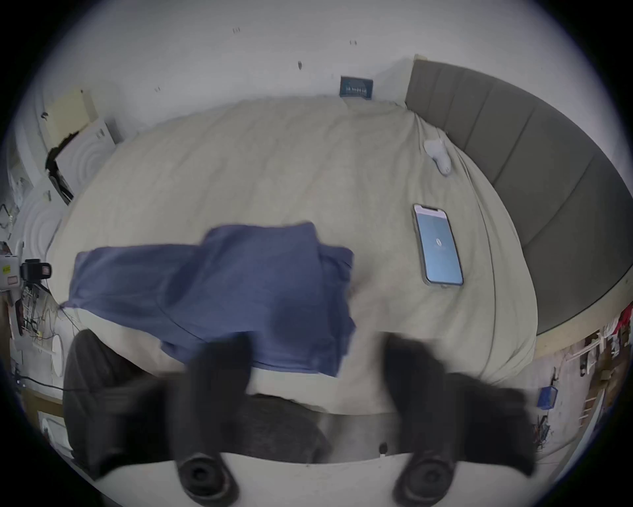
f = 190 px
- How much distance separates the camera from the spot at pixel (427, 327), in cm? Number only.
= 19.6
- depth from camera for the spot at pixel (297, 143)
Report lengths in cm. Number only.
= 39.7
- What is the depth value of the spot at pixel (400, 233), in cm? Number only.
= 26.9
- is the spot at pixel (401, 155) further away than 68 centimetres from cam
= No.
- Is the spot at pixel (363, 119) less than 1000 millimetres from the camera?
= Yes.
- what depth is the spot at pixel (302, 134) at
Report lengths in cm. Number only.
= 42.2
